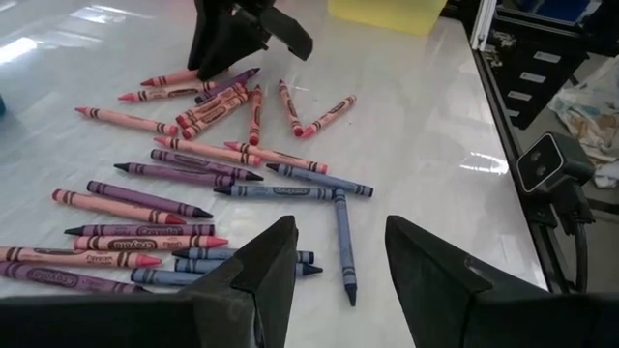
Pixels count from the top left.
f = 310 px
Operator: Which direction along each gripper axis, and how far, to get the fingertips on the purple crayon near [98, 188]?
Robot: Shift 16.3 centimeters to the left, 2.7 centimeters down and 10.9 centimeters forward.
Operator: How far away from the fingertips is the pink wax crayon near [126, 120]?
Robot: It measures 24.9 centimeters.
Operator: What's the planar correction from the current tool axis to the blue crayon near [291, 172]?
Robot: The in-plane displacement from the gripper axis to the blue crayon near [291, 172] amounts to 2.8 centimeters to the left and 2.9 centimeters down.
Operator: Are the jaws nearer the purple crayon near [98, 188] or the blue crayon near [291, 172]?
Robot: Closer one's the blue crayon.
